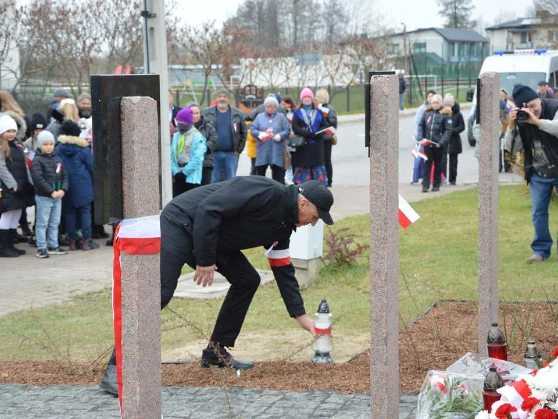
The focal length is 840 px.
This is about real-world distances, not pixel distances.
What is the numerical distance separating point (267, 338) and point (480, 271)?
7.86 feet

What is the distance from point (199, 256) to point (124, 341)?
7.16 feet

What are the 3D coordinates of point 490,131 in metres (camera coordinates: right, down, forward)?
(1.48, -0.55, 5.85)

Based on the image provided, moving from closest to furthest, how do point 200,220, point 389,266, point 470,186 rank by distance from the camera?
1. point 389,266
2. point 200,220
3. point 470,186

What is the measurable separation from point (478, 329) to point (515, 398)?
102 inches

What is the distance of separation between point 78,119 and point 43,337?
5.43 m

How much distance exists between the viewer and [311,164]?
15.2 m

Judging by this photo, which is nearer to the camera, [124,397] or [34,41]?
[124,397]

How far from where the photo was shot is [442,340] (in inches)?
269

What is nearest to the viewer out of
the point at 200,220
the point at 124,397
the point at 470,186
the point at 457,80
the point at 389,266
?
the point at 124,397

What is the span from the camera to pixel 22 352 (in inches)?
288

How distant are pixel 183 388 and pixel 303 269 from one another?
3.80m

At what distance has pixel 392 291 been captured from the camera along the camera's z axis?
4.33m

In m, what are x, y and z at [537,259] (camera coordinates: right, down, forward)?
(3.02, 0.59, 9.81)

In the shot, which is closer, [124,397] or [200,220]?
[124,397]

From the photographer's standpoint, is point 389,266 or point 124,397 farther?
point 389,266

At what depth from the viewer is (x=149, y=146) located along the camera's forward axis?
3534mm

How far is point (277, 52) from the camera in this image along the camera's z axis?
179ft

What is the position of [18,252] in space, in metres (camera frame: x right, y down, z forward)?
(-3.59, 0.60, 11.55)

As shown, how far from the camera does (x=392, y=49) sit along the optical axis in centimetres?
5852

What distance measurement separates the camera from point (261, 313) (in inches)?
337

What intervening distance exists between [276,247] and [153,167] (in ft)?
9.54

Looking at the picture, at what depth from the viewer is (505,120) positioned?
681 inches
